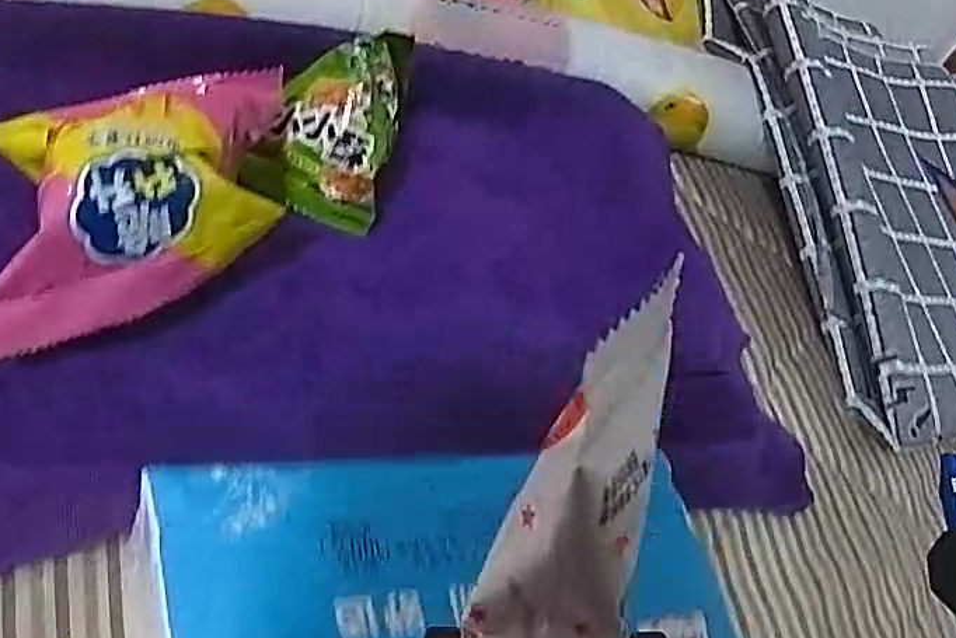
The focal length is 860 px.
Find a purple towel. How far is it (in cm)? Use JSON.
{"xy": [2, 474], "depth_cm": 18.0}
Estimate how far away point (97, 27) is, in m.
0.275
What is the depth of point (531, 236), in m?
0.362
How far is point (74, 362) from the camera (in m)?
0.238
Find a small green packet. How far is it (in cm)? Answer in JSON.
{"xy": [320, 164], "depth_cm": 30.1}
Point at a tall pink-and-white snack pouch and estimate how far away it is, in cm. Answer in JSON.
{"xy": [562, 562], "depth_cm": 10.3}
